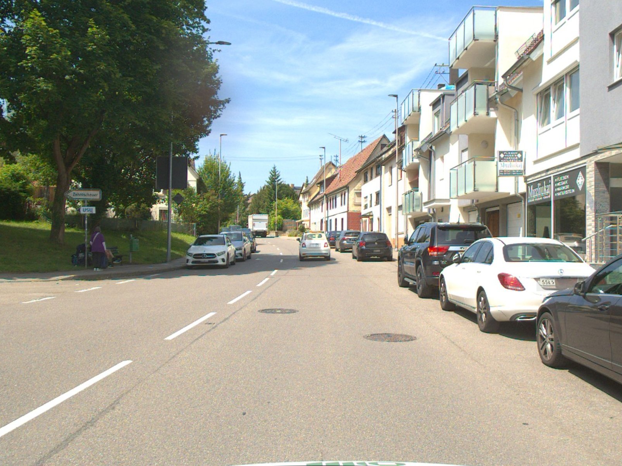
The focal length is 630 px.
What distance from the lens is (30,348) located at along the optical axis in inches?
329

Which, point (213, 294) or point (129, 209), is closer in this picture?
point (213, 294)

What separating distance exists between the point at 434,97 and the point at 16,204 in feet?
84.5

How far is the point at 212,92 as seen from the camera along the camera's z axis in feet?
113

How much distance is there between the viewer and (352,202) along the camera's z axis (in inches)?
2415

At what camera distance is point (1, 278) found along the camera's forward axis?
66.9 feet

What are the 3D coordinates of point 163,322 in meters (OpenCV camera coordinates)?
(-2.52, 1.46, 10.78)

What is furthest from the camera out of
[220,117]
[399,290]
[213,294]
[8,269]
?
[220,117]

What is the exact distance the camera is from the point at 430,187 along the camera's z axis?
35.8 m

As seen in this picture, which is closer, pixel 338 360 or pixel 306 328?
pixel 338 360

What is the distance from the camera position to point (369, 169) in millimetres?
56844

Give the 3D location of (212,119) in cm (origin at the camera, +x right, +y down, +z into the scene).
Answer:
(-569, -624, 3627)

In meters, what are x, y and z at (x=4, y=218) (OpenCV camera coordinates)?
(-17.99, -0.84, 37.23)

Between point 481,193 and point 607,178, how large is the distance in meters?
8.58

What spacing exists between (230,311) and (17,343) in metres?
4.38

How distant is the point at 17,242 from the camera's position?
1024 inches

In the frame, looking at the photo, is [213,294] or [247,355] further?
[213,294]

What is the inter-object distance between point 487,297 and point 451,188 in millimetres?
18208

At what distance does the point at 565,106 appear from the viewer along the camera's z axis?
1717 centimetres

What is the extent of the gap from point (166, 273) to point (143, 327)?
15.8m

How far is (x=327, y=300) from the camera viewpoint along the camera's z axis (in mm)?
14614

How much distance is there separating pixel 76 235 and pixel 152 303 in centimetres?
2282

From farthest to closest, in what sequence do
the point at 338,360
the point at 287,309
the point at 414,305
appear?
the point at 414,305, the point at 287,309, the point at 338,360
